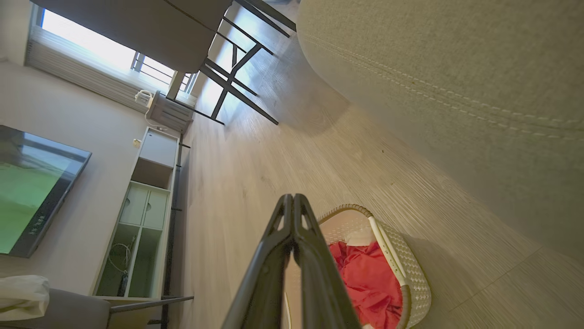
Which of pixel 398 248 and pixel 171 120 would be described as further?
pixel 171 120

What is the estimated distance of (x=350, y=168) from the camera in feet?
2.142

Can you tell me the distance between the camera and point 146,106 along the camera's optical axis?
115.47 inches

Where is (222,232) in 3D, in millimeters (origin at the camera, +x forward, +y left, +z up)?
(1253, 383, -392)

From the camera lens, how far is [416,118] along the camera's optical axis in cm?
22.2

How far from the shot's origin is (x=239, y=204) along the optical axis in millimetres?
1184

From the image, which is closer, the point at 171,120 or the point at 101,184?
the point at 101,184

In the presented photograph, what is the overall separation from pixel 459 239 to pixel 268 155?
0.826 metres

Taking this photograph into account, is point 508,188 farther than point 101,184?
No

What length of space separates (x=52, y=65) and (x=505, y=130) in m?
3.945

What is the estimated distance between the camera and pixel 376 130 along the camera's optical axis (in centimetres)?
61.7

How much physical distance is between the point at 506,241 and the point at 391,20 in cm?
38.1

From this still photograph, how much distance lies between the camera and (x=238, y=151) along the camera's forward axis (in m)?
1.435

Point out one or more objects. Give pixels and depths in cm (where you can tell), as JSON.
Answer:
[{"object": "TV", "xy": [31, 192]}, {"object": "laundry basket", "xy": [412, 278], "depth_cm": 34.0}]

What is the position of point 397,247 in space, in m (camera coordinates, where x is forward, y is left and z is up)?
(0.366, -0.174, -0.141)

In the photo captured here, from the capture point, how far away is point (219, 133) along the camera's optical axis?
76.28 inches

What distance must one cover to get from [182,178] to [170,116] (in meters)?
0.890

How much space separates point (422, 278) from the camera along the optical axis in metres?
0.398
